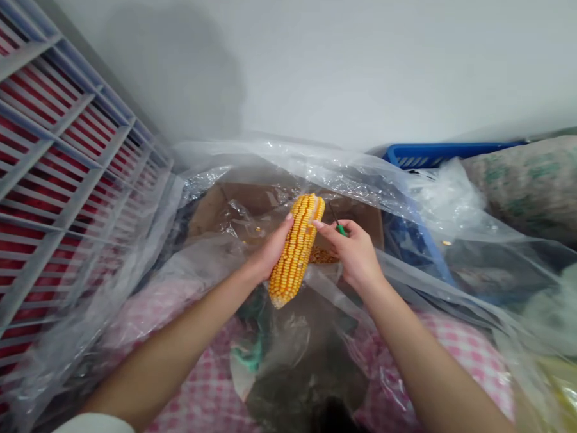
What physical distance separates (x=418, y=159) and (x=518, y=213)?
26.3cm

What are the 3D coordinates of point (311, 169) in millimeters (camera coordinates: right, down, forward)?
(38, -105, 332)

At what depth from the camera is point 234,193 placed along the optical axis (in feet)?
1.889

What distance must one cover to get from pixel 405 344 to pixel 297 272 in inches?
5.48

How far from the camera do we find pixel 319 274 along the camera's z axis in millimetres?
415

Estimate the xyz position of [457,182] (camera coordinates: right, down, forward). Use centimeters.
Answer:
(35.7, -9.6, 42.4)

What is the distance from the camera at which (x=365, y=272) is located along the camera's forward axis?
22.9cm

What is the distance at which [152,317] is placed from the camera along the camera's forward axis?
0.251 metres

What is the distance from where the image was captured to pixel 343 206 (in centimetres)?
54.0

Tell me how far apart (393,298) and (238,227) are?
0.367 m

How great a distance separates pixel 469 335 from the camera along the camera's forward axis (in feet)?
0.773

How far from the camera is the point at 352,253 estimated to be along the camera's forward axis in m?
0.241

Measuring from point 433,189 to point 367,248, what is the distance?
308mm

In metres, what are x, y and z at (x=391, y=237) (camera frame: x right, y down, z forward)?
(0.206, 0.057, 0.405)

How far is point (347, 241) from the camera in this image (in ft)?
0.830

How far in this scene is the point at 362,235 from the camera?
0.267 meters
